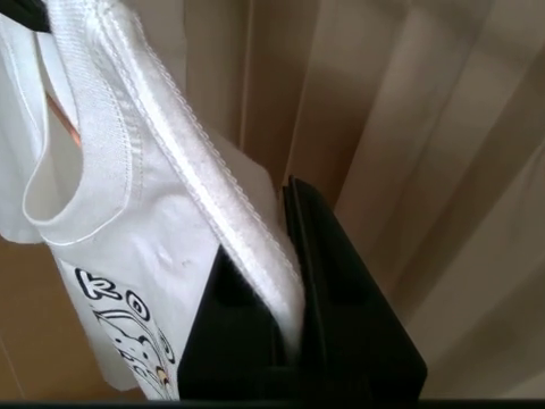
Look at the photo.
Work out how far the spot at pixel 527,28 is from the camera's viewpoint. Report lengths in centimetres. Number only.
43.9

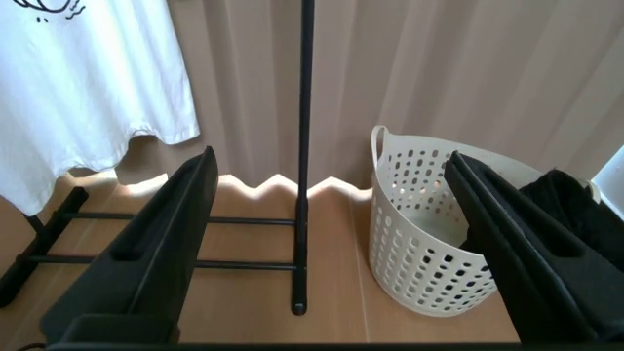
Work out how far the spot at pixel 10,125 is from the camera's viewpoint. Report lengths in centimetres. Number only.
55.7

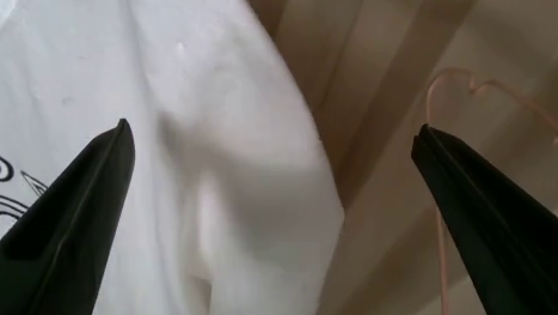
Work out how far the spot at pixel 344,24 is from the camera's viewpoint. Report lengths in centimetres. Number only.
56.4

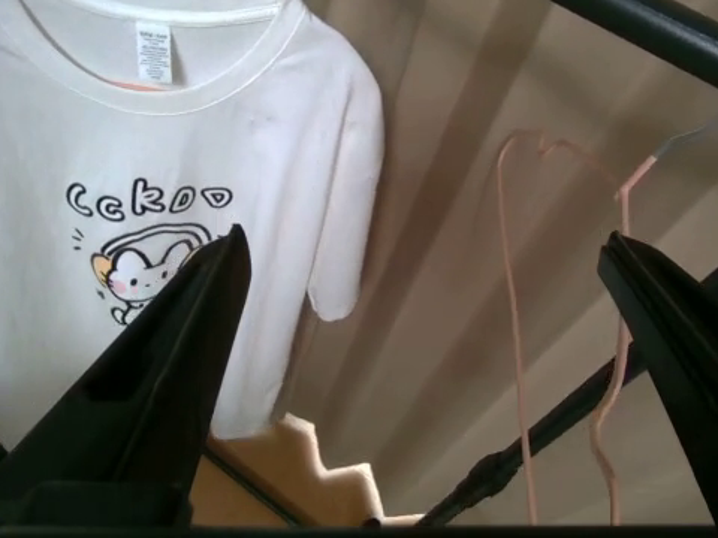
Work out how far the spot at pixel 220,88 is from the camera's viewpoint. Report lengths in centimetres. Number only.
46.0

